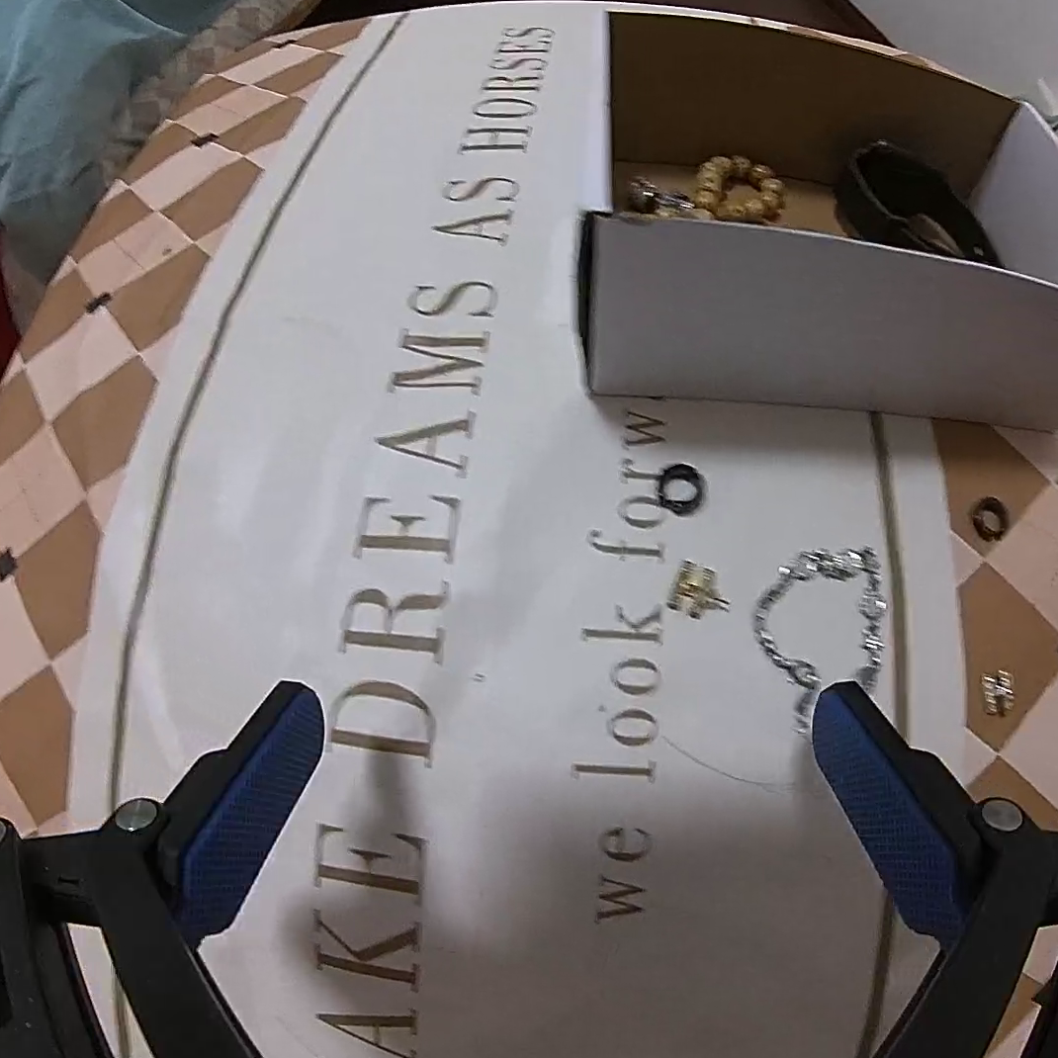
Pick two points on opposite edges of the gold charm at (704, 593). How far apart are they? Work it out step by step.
Physical size ≈ 1.6 cm
Opposite edges: (673, 581), (729, 604)
Apparent size = sqrt((729 - 673)^2 + (604 - 581)^2) = 61 px
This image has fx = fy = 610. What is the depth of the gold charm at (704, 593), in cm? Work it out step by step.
Distance = focal length * physical size / apparent size = 610 * 1.6 / 61 = 16.0 cm
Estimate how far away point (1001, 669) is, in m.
0.14
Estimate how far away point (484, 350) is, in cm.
18.1
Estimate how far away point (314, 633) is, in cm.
15.0
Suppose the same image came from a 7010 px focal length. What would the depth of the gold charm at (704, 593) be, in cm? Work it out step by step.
Distance = focal length * physical size / apparent size = 7010 * 1.6 / 61 = 183.9 cm
